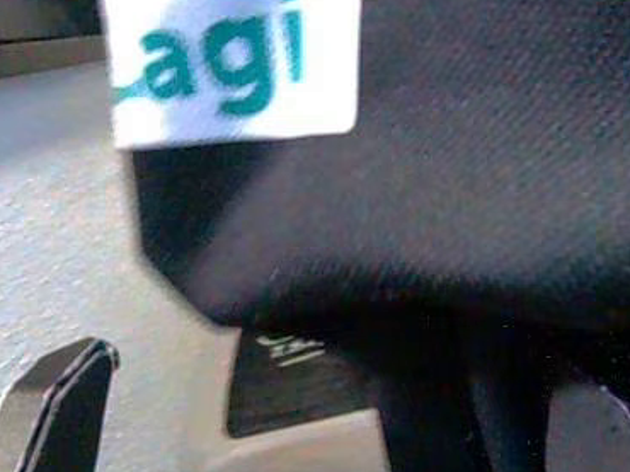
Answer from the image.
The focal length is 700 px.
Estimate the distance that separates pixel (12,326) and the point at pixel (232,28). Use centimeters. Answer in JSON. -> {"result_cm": 36.8}
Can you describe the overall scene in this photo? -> A large dark, fabric-like object fills the upper right of this slightly blurry close-up, with a white tag bearing green letters near its top left. Below it is a smaller black piece with pale markings, and a pale textured surface lies to the left. A dark pointed gripper finger shows at the lower left.
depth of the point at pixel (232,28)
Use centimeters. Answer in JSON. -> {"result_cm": 9.4}
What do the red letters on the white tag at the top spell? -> The letters are green rather than red, and the visible ones read "agi".
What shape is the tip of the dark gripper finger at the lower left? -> It is angular and tapers upward to a blunt point.
